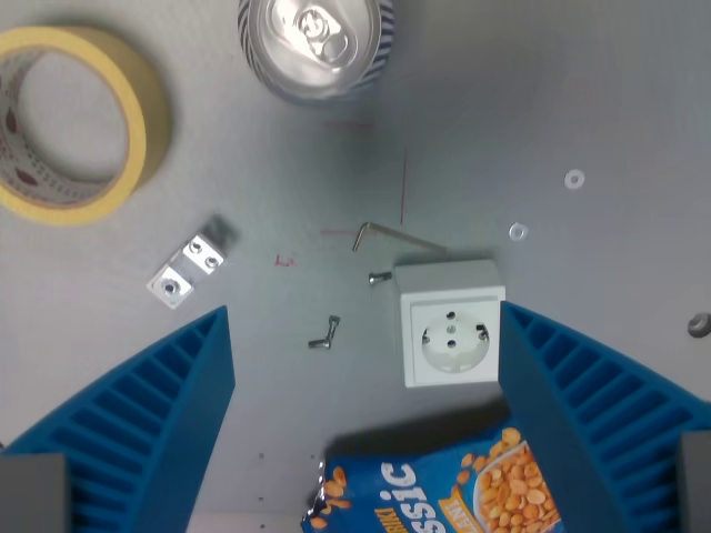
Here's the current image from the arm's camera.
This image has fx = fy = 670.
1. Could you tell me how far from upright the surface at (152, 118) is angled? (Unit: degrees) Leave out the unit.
2
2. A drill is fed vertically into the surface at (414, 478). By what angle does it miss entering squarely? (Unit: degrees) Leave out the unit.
4
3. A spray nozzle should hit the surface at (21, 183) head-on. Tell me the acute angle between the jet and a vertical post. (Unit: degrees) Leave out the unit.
89
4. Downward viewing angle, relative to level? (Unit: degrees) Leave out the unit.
70
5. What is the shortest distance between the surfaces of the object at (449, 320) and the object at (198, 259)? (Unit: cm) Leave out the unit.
10.4
